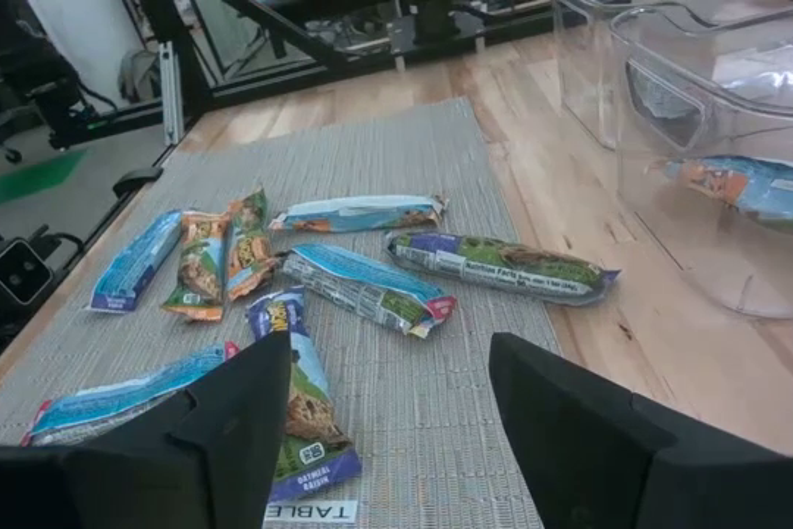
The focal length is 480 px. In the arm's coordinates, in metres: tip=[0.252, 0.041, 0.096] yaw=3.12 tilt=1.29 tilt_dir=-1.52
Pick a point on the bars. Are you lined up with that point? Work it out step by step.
Bars: pixel (360, 287)
Spot straight below the gripper: below the image
Gap right in the image ≈ -0.025 m
Gap up in the image ≈ 0.143 m
Image right, in the arm's axes = (cos(yaw), sin(yaw)) = (cos(3.12), sin(3.12)) = (-1.000, 0.022)
Image up, in the arm's axes = (-sin(yaw), cos(yaw)) = (-0.022, -1.000)
Move = gap right × image right + gap up × image up = -0.025 × (-1.000, 0.022) + 0.143 × (-0.022, -1.000) = (0.022, -0.144) m
New position = tip + move = (0.252, 0.041) + (0.022, -0.144) = (0.274, -0.103) m
Distance to move = √(0.022² + (-0.144)²) = 0.146 m
Lined up (within 0.02 m)? 0.146 ≥ 0.02, so no
